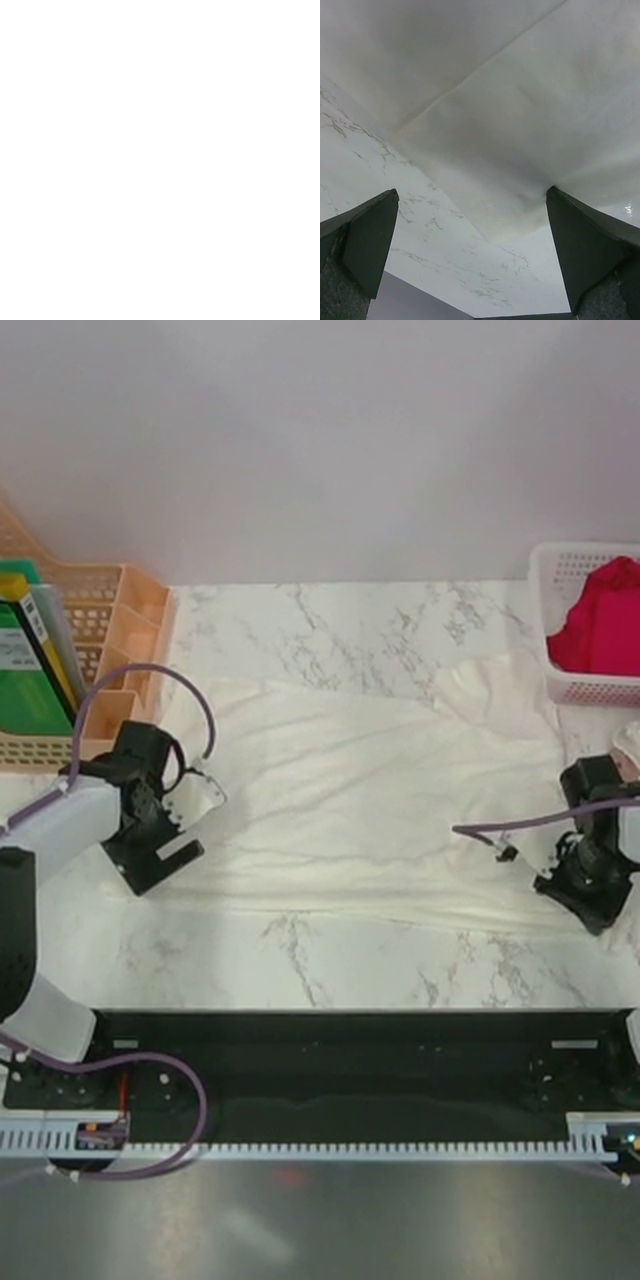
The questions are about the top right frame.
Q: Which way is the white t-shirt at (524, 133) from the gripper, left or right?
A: Confirmed: right.
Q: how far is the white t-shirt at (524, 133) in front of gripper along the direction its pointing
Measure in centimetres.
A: The white t-shirt at (524, 133): 1.0 cm.
